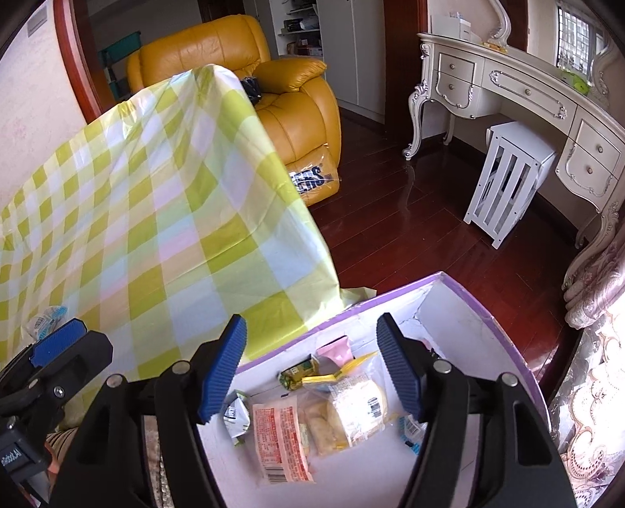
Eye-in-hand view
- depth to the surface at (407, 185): 122.1 cm
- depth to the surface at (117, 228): 31.4 cm
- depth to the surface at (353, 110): 188.8 cm
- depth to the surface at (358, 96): 173.3 cm
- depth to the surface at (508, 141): 61.0 cm
